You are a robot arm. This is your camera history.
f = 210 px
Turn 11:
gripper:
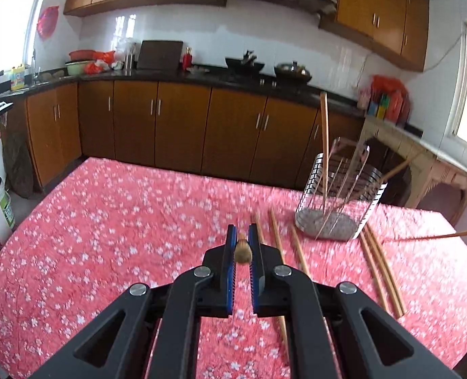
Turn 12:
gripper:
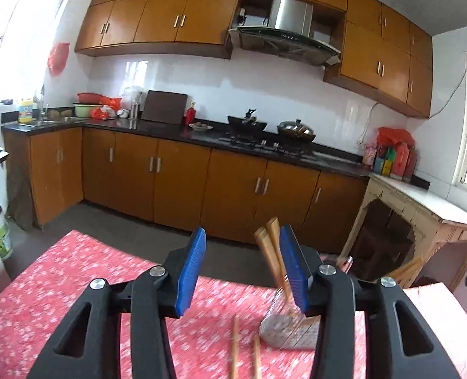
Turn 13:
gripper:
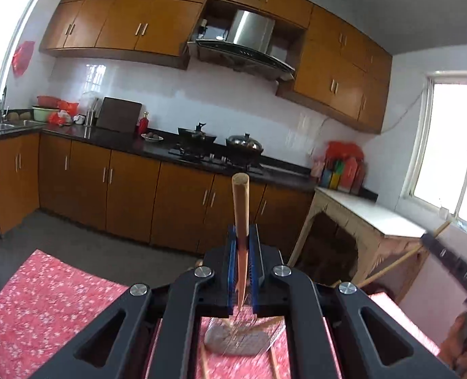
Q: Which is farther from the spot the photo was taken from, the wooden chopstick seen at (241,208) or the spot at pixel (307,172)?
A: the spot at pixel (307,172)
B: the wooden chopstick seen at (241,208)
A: A
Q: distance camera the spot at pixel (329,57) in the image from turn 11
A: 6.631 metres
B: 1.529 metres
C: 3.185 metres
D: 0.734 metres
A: B
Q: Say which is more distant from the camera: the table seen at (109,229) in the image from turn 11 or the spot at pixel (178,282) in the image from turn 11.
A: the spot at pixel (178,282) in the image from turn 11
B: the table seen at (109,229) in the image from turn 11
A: B
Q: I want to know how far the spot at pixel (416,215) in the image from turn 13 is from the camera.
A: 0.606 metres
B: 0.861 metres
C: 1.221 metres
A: C
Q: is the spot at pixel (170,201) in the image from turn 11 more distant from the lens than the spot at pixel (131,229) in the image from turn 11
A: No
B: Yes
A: B
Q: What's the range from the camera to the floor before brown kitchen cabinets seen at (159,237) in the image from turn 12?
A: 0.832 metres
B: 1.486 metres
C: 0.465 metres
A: B
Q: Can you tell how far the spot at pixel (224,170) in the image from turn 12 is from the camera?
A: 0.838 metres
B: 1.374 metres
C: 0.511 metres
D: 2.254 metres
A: B
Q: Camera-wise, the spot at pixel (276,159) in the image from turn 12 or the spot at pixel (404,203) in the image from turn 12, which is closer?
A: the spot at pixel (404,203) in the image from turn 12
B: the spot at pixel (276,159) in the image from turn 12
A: A
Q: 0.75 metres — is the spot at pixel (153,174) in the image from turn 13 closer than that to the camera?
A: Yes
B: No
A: B
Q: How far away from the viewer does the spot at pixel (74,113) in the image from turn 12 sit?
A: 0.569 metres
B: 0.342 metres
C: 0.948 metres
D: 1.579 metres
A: D
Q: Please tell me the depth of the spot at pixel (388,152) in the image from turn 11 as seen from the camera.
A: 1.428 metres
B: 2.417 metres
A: A
